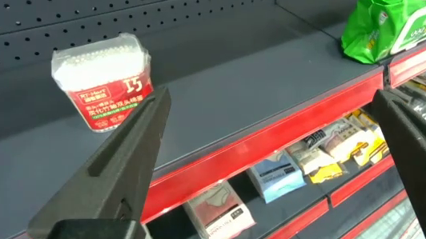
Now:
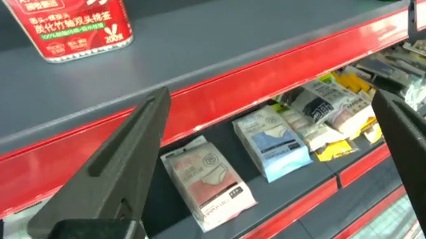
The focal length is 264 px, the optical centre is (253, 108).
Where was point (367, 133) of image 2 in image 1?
[356, 157]
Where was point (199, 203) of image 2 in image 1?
[204, 223]
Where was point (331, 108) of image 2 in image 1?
[324, 134]
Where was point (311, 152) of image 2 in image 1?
[304, 175]
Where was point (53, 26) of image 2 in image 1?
[101, 110]
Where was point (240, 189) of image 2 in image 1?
[241, 211]
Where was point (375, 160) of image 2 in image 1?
[363, 181]
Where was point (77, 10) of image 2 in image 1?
[119, 97]
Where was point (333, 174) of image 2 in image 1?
[324, 196]
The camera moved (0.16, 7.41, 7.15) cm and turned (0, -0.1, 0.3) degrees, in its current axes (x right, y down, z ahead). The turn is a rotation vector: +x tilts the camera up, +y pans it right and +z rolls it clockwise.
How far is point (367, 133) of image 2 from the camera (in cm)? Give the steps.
In image 1: (356, 157)
Lens distortion: small
Corrected for the turn = (356, 157) rotated by (0, 0.1, -0.3) degrees = (357, 156)
Shift in y = 156 - 133 = 23 px
Pixels from centre = 156 - 108 = 48 px
Depth = (focal length * move down - pixels from centre * move ahead) / shift = (264 * 7.41 - 48 * 7.15) / 23 = (1956.24 - 343.2) / 23 = 1613.04 / 23 = 70.1 cm
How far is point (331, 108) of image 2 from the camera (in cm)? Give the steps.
In image 1: (324, 134)
Lens distortion: small
Corrected for the turn = (324, 134) rotated by (0, 0.1, -0.3) degrees = (325, 134)
Shift in y = 134 - 108 = 26 px
Pixels from centre = 134 - 108 = 26 px
Depth = (focal length * move down - pixels from centre * move ahead) / shift = (264 * 7.41 - 26 * 7.15) / 26 = (1956.24 - 185.9) / 26 = 1770.34 / 26 = 68.1 cm
